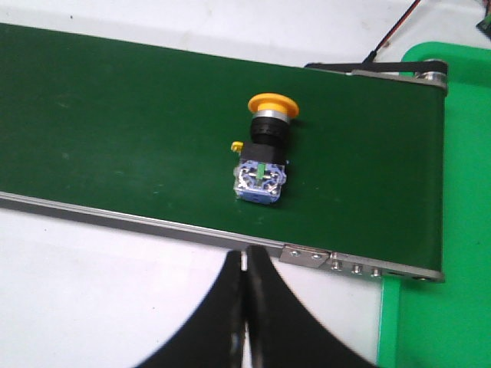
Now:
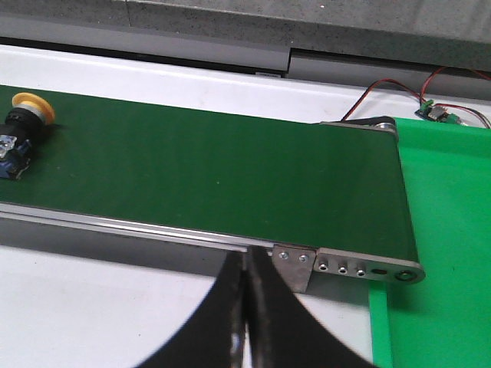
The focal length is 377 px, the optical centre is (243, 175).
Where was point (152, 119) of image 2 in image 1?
[146, 70]
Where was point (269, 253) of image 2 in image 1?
[279, 250]
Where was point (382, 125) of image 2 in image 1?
[430, 75]
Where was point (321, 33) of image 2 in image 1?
out of view
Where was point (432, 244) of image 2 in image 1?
[463, 213]
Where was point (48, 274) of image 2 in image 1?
[59, 242]
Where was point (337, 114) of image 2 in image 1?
[378, 29]
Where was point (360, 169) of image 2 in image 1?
[394, 144]
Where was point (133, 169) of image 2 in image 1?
[128, 146]
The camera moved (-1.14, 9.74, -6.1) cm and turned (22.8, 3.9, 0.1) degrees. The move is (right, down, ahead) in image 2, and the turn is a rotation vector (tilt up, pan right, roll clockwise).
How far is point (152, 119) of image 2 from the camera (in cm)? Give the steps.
Same point in image 1: (146, 70)
Lens distortion: small
Without the rotation = (146, 70) rotated by (-22.8, -3.9, -0.1) degrees = (121, 223)
Disparity in y = 223 - 119 = 104 px
Pixels from centre = 223 - 175 = 48 px
Depth = (focal length * move down - pixels from centre * move ahead) / disparity = (377 * 9.74 - 48 * (-6.1)) / 104 = (3671.98 - (-292.8)) / 104 = 3964.78 / 104 = 38.1 cm
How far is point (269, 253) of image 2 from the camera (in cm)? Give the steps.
Same point in image 1: (279, 250)
Lens distortion: small
Without the rotation = (279, 250) rotated by (-22.8, -3.9, -0.1) degrees = (257, 429)
Disparity in y = 429 - 253 = 176 px
Pixels from centre = 429 - 175 = 254 px
Depth = (focal length * move down - pixels from centre * move ahead) / disparity = (377 * 9.74 - 254 * (-6.1)) / 176 = (3671.98 - (-1549.4)) / 176 = 5221.38 / 176 = 29.7 cm
